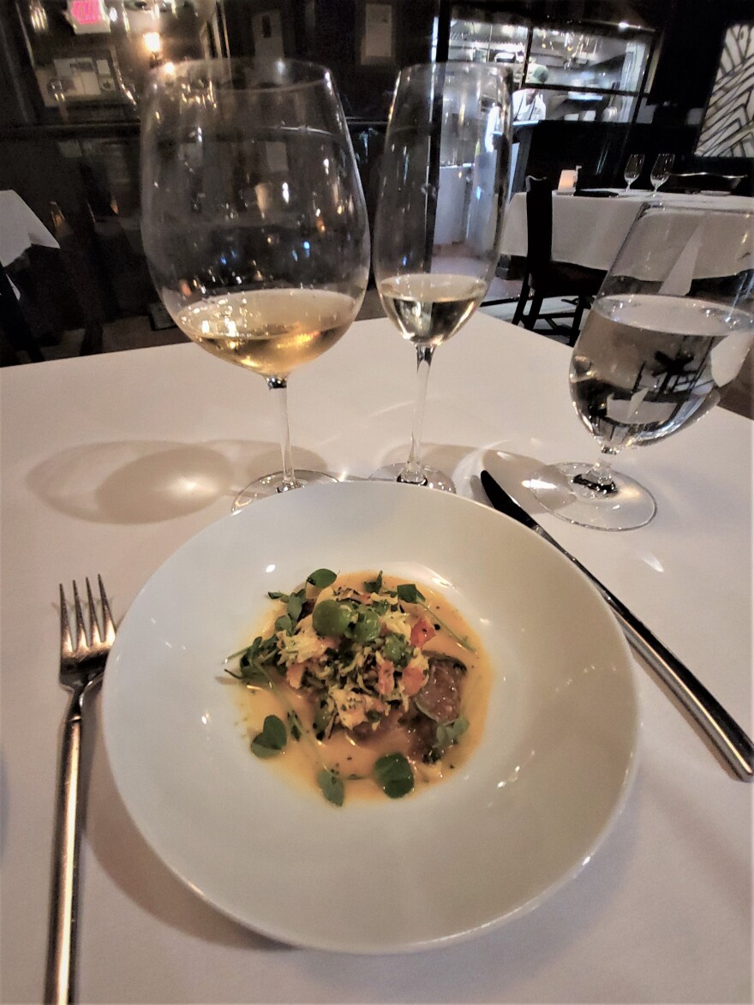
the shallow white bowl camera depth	35.6 cm
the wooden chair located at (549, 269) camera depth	252.5 cm
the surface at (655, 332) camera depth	57.0 cm
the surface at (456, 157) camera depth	57.3 cm
